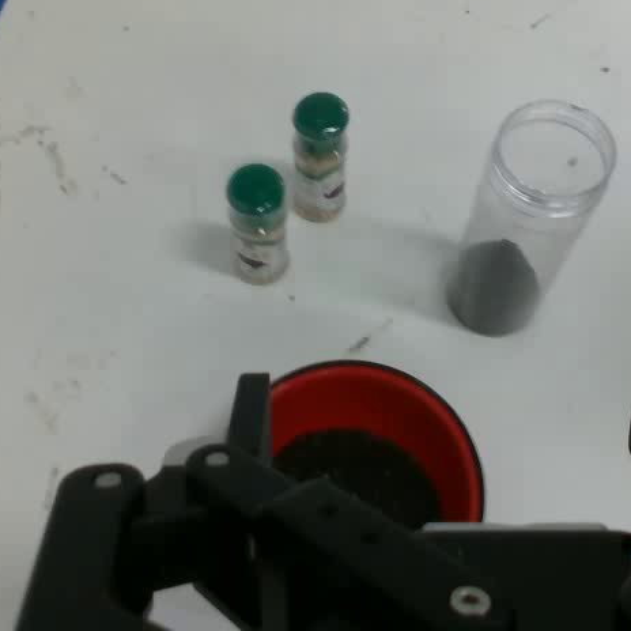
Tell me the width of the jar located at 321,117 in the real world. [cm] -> 3.3
